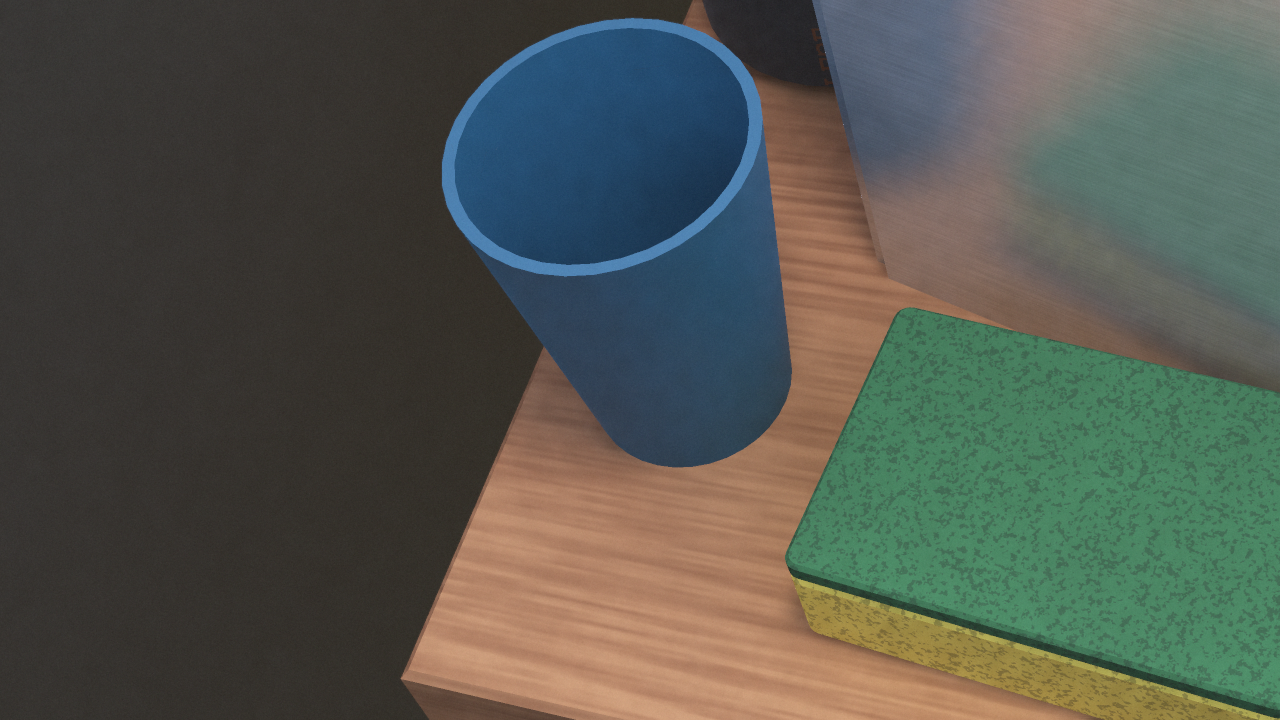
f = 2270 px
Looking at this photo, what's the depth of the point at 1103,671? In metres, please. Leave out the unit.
0.477

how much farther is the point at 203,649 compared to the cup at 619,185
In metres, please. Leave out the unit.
0.325

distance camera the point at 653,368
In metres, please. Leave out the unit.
0.517

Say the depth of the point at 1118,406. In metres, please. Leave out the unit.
0.504

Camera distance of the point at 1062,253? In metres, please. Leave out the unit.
0.520

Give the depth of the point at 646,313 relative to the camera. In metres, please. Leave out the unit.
0.495

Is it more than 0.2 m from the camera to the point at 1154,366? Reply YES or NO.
YES.

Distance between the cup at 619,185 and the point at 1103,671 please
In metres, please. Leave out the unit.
0.168

